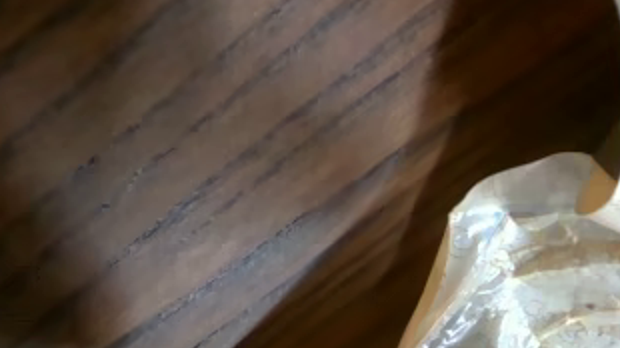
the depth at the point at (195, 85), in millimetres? 91 mm
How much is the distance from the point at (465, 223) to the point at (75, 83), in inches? 2.4 in
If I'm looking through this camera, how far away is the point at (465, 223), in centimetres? 10.5 cm
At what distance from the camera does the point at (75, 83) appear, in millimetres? 85 mm
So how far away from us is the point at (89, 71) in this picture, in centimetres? 8.5 cm
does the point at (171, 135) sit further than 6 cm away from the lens yes
